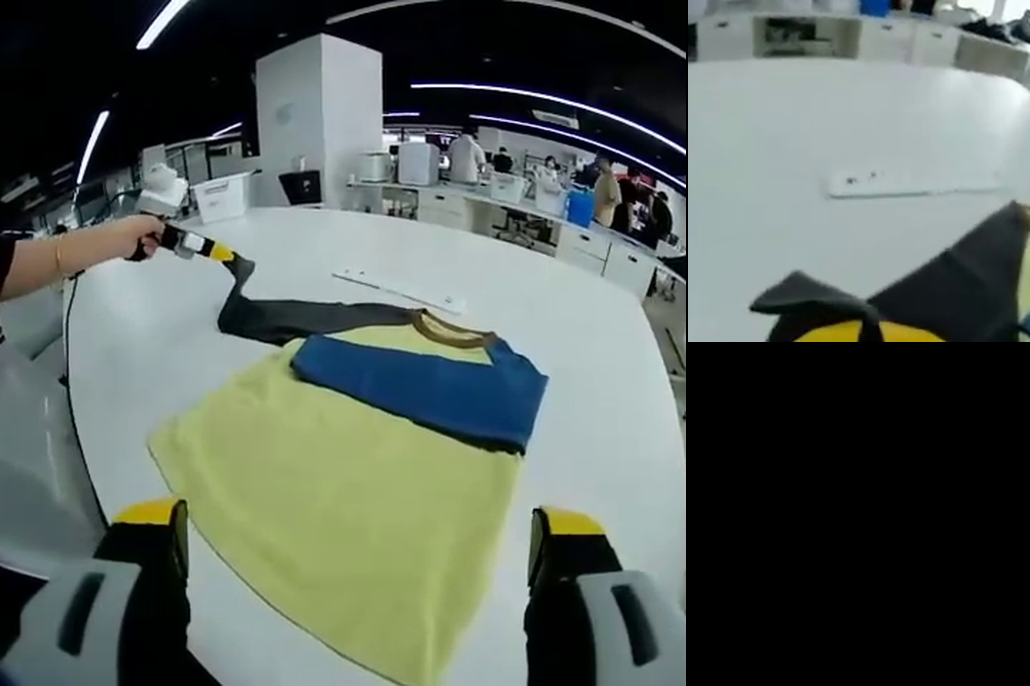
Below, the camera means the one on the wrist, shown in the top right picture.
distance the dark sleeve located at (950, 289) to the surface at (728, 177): 28 cm
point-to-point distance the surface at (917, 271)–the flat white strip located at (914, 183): 14 cm
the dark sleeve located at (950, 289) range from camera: 25 cm
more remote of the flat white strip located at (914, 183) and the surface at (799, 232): the flat white strip located at (914, 183)
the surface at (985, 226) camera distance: 32 cm
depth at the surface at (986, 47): 277 cm
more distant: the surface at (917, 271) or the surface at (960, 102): the surface at (960, 102)
